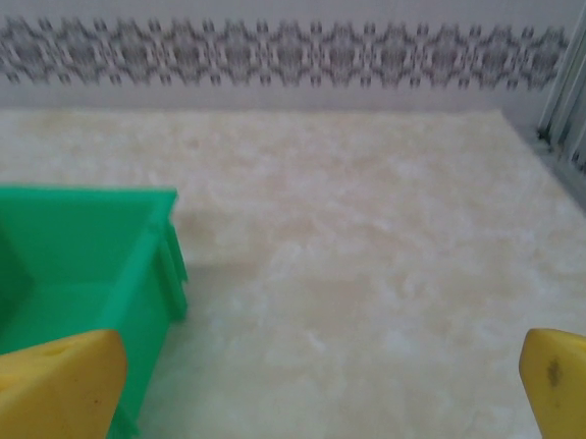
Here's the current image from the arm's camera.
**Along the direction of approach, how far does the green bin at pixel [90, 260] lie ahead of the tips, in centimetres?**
14.9 cm

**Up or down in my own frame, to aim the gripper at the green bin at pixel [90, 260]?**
down

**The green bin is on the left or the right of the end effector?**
left

